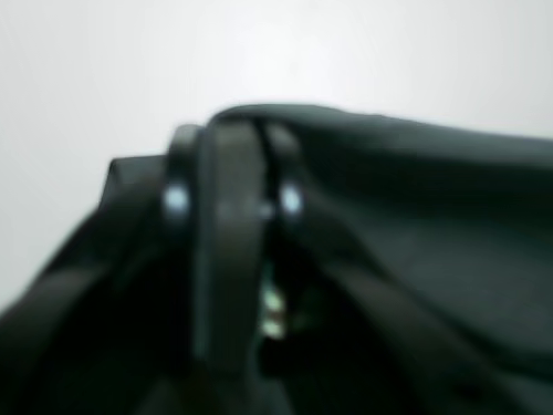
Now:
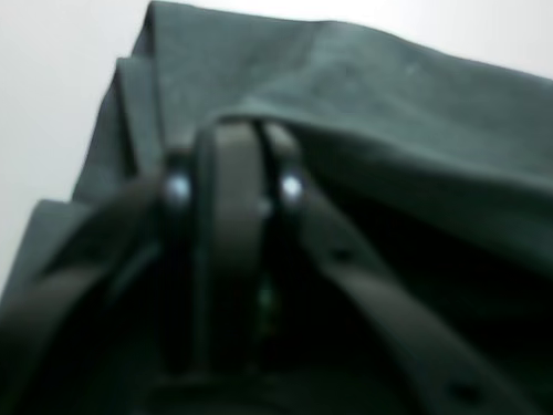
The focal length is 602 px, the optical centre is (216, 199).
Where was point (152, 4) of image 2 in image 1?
out of view
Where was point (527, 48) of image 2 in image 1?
out of view
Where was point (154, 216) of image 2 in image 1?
on the gripper
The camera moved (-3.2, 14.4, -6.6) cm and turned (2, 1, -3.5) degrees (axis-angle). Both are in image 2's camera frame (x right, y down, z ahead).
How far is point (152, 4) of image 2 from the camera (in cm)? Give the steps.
Same point in image 1: out of view, so can't triangulate
Depth by eye ≈ 23.3 cm
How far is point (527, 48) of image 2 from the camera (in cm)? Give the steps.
Same point in image 1: out of view, so can't triangulate
Depth by eye ≈ 22.6 cm
